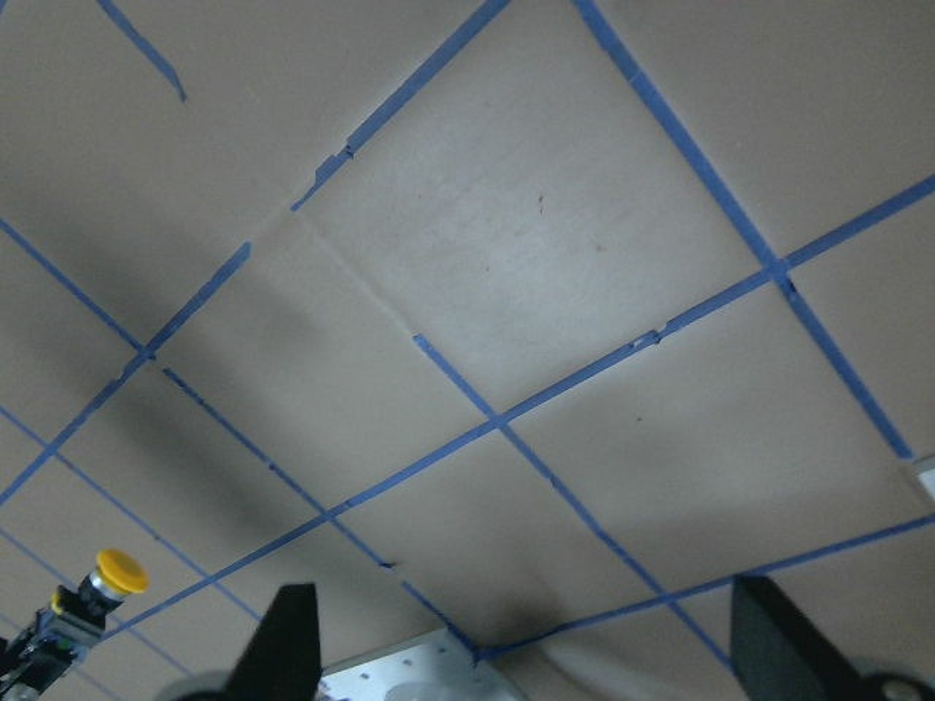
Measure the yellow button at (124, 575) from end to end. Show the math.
Physical size ≈ 4.4 cm
Opposite edges: (98, 556), (145, 591)
Apparent size = √((145 - 98)² + (591 - 556)²) = 59 px
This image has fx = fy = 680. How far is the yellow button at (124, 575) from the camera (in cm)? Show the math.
Distance from the camera = focal length × physical size / apparent size = 680 × 4.4 / 59 = 50.7 cm
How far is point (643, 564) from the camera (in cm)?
62.3
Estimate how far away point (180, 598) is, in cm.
86.7
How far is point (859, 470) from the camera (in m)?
0.51
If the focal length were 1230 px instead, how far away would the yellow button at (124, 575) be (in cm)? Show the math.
Distance from the camera = focal length × physical size / apparent size = 1230 × 4.4 / 59 = 91.7 cm
